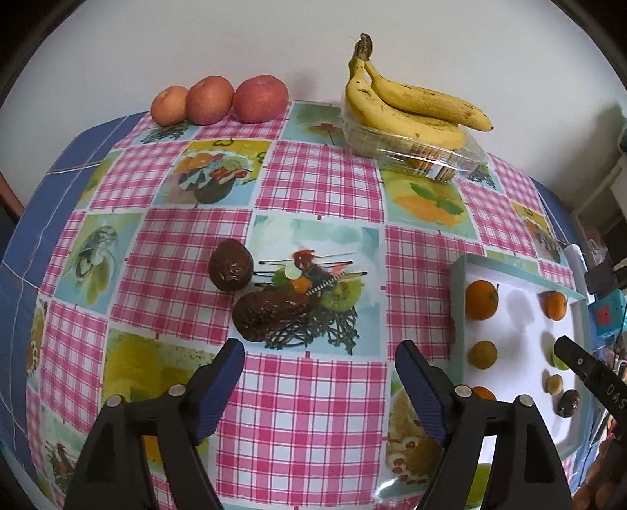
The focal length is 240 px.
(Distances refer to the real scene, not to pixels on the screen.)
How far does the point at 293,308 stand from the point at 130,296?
0.152 meters

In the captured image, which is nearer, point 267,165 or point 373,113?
point 373,113

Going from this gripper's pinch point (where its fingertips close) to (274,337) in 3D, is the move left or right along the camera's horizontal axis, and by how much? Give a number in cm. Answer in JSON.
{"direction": "left", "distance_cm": 3.2}

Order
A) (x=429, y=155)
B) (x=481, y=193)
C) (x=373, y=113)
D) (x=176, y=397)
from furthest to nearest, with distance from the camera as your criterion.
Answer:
(x=481, y=193), (x=429, y=155), (x=373, y=113), (x=176, y=397)

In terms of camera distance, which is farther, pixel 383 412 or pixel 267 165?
pixel 267 165

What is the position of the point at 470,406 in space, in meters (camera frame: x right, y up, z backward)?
(0.052, -0.044, -0.060)

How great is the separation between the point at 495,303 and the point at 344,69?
0.377 meters

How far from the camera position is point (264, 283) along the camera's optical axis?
7.44 inches

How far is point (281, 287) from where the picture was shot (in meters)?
0.189

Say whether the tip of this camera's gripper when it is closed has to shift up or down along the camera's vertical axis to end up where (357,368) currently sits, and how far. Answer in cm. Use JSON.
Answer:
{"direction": "down", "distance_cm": 3.4}

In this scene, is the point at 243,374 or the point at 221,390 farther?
the point at 243,374

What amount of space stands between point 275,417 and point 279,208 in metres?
0.175

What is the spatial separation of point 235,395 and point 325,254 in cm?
13.3

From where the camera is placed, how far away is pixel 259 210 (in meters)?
0.212

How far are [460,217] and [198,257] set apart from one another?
277 millimetres

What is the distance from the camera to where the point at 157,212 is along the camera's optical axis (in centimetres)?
20.4

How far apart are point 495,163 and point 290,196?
1.294 ft

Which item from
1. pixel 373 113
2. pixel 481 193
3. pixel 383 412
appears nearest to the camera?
pixel 383 412

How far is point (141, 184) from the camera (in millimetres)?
216

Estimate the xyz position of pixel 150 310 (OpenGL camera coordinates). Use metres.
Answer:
(-0.141, -0.029, -0.167)

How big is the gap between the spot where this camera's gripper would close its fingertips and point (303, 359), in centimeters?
4.7

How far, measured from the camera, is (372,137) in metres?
0.217

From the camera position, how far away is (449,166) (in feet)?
0.761

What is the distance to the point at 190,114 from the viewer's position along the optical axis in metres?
0.253

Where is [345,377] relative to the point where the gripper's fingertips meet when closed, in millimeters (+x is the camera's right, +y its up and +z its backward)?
(21, -40, -35)

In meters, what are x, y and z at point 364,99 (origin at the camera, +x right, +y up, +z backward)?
(0.048, 0.179, -0.194)

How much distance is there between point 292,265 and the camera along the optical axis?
0.646 ft
